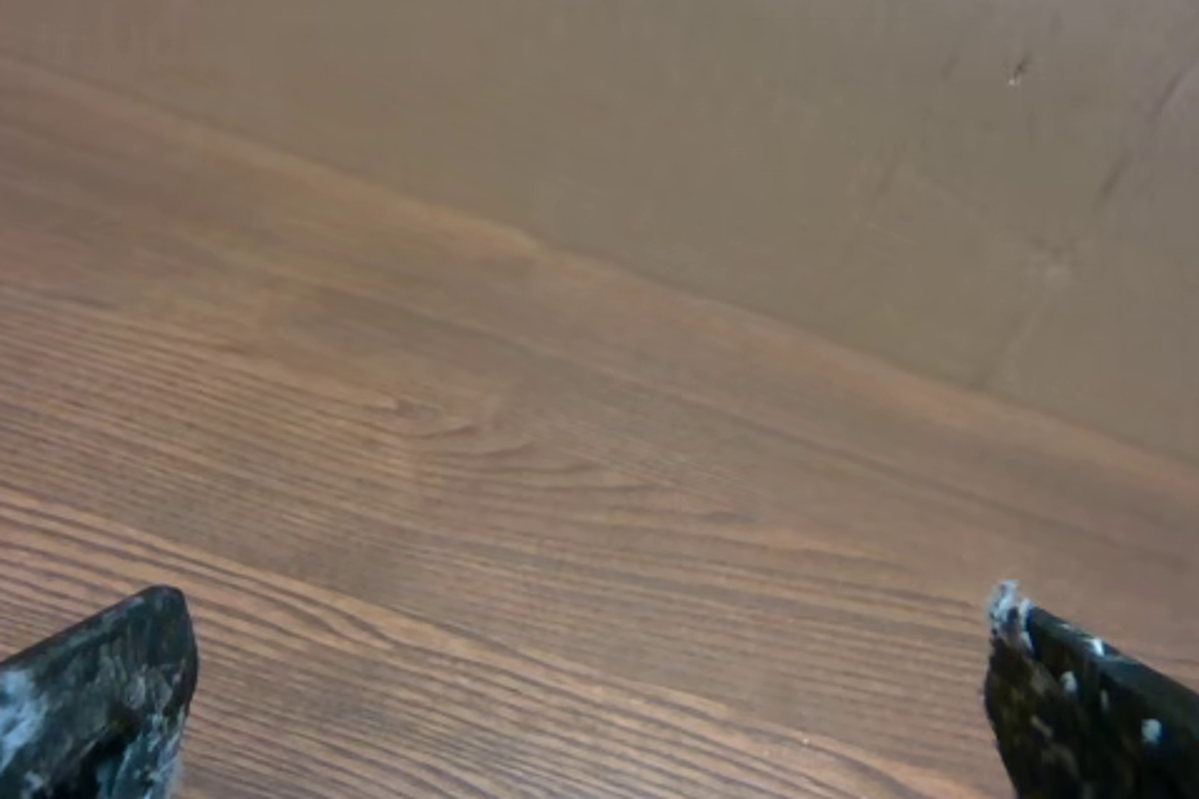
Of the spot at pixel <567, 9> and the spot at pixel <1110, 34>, the spot at pixel <1110, 34> is higher.
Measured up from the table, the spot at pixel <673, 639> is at 0.0 cm.
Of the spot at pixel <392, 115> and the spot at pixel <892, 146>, the spot at pixel <892, 146> is higher.
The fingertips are 17.0 cm off the table.
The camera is 24.4 cm above the table.
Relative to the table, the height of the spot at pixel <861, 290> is 4.2 cm.
